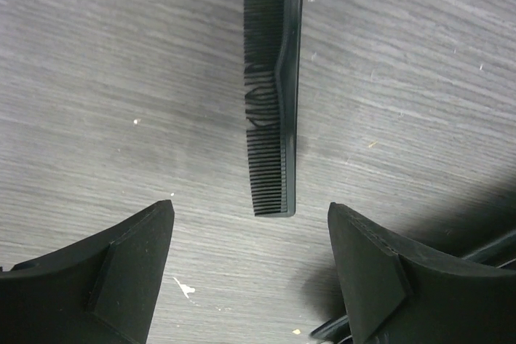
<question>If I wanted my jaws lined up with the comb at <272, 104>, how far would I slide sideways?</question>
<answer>Roughly 1.2 cm right for the comb at <272, 104>.</answer>
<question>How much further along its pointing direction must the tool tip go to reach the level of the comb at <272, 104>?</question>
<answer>The comb at <272, 104> is 4.0 cm ahead.</answer>
